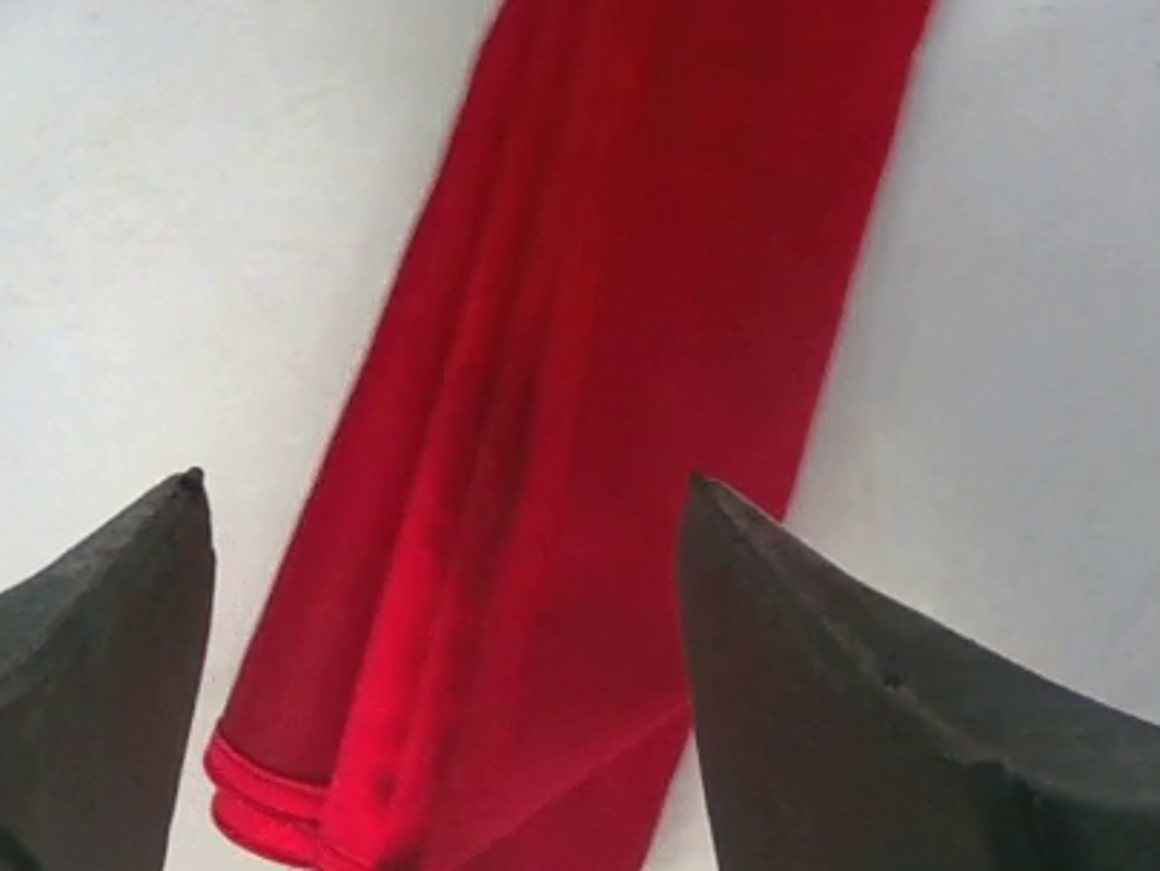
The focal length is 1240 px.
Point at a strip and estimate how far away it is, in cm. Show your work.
Position in the image: (663, 244)
Edge pixels: (423, 218), (831, 344)
Span in the image = √((831 − 423)² + (344 − 218)²) = 427 px
Physical span ≈ 7.3 cm
Depth = focal length × physical span / span in the image = 1240 × 7.3 / 427 = 21.2 cm
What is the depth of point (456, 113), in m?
0.218
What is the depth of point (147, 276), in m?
0.225
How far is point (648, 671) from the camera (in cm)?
20.4
